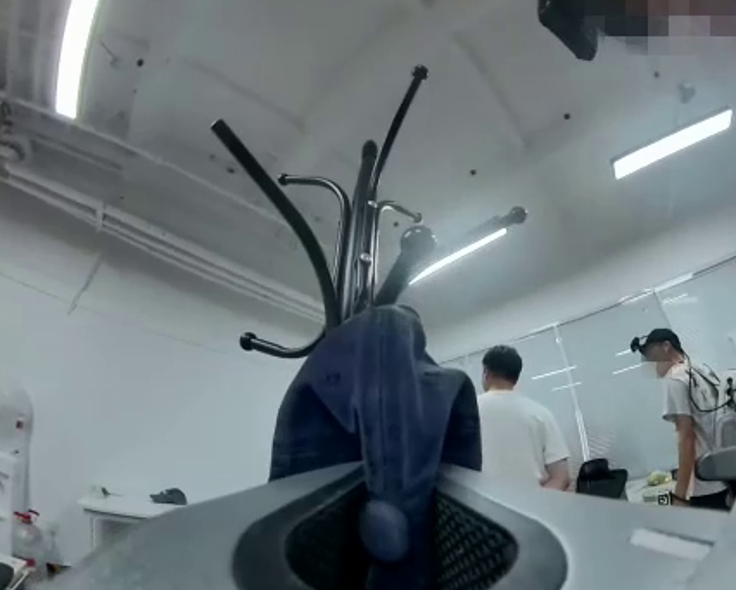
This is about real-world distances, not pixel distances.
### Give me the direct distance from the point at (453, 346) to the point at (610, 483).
They're about 238 cm apart.

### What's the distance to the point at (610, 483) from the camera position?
Depth: 116 cm.

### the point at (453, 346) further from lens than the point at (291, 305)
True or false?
True.

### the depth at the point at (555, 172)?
234 cm from the camera.

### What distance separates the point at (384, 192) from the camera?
288 cm from the camera.

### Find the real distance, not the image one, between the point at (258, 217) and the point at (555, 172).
324 cm or so.

